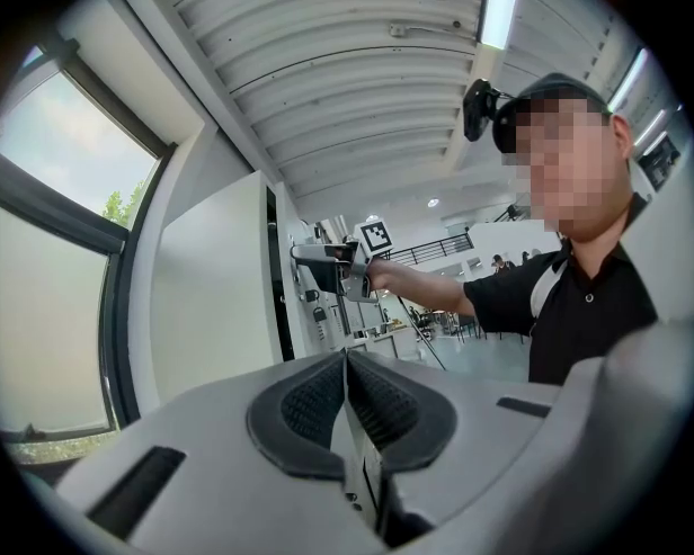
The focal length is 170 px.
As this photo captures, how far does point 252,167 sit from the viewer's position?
3.534 feet

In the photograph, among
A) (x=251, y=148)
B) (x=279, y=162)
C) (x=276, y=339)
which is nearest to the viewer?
(x=276, y=339)

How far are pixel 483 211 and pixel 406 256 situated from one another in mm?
3674

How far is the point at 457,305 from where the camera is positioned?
12.82 inches

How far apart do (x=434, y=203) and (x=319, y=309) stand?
19.814 ft

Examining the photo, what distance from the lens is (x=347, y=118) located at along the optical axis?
1.04 metres

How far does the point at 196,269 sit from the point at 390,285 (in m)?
0.41

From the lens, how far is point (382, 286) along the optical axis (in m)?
0.32

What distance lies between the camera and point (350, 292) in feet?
1.00

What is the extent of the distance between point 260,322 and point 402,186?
187.1 cm

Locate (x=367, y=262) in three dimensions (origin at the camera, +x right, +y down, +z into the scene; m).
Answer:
(0.036, -0.025, 0.291)

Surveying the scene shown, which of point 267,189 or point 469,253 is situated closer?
point 267,189

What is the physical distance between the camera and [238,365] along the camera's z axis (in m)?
0.23

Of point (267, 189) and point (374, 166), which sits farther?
point (374, 166)

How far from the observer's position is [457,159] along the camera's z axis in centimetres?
134.6

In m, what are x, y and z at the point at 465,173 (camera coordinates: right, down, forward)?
(1.359, -1.176, 1.523)

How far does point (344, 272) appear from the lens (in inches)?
12.90

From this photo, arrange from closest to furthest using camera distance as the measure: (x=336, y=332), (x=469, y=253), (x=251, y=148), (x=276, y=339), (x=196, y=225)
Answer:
(x=276, y=339), (x=196, y=225), (x=336, y=332), (x=251, y=148), (x=469, y=253)

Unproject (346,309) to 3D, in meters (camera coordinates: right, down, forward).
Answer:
(-0.004, 0.209, 1.113)

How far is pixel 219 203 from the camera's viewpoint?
0.34 meters

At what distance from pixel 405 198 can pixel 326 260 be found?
1888 mm

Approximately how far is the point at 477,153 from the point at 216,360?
251.8 centimetres

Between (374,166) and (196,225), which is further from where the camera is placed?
(374,166)
